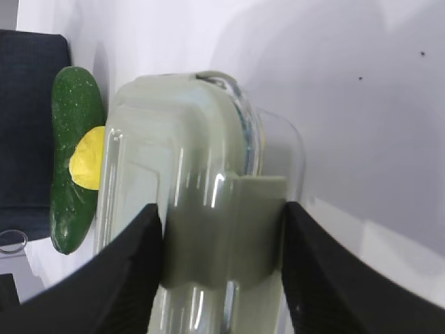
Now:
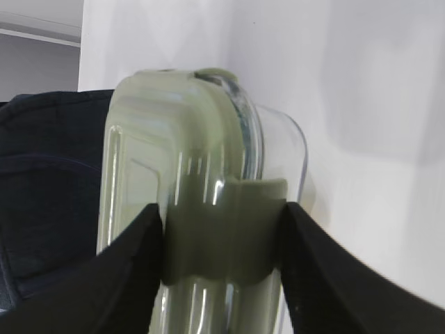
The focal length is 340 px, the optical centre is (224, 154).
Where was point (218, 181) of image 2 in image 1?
moved
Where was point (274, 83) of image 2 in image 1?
[139, 8]
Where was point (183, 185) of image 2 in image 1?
moved
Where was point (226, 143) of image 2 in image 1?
moved
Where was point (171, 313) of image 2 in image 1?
moved
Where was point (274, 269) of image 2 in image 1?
on the gripper
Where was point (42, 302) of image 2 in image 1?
on the gripper
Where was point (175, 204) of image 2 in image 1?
moved
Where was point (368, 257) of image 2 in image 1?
hidden
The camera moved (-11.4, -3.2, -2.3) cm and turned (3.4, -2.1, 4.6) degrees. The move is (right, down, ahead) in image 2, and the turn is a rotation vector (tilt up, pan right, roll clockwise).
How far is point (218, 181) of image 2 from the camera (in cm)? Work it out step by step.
Match in image 1: it moved, so can't triangulate
Depth by eye ~ 9.5 cm
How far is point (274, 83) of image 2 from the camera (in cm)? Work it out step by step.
Match in image 1: (139, 8)
Lens distortion: small
With the camera's turn undone = (139, 8) rotated by (-3.4, 2.1, -4.6) degrees = (144, 39)
Disparity in x = 144 - 274 = -130 px
Pixels from centre = 144 - 224 = -80 px
Depth = (focal length * move right - pixels from centre * move ahead) / disparity = (340 * (-11.4) - (-80) * (-2.3)) / (-130) = (-3876 - 184) / (-130) = -4060 / (-130) = 31.2 cm
